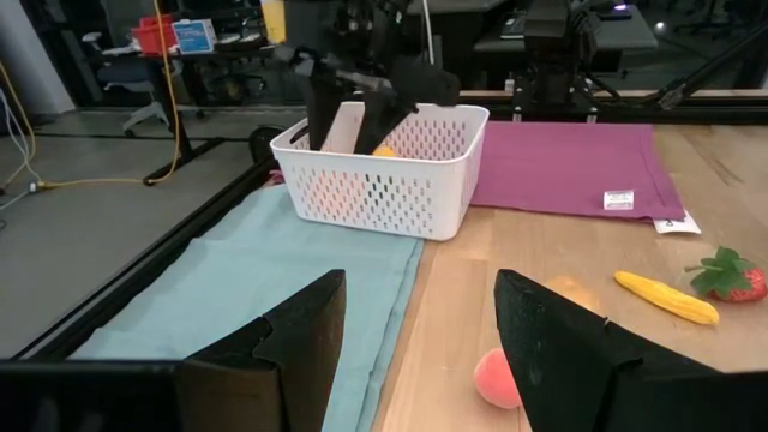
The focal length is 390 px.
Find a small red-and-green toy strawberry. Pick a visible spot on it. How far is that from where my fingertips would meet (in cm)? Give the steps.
Where the fingertips would meet: at (423, 288), depth ≈ 11.0 cm
Small red-and-green toy strawberry: at (729, 281), depth ≈ 26.2 cm
Forward = object depth − fingertip depth = 26.2 − 11.0 = 15.2 cm
Right of the fingertips ≈ 22.2 cm
Down from the fingertips ≈ 2.3 cm
Distance = √(forward² + right² + down²) = √(15.2² + 22.2² + 2.3²) = 27.0 cm
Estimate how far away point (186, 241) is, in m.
0.38
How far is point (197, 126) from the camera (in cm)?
331.0
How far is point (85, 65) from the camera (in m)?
3.52
